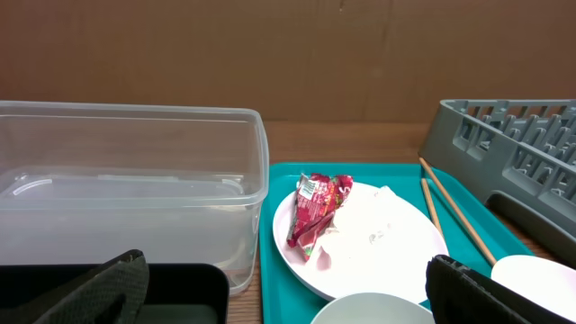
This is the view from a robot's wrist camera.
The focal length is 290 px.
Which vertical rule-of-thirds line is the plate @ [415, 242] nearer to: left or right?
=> Right
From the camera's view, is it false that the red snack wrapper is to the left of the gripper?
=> Yes
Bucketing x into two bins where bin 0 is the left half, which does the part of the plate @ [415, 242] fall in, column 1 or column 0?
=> Column 1
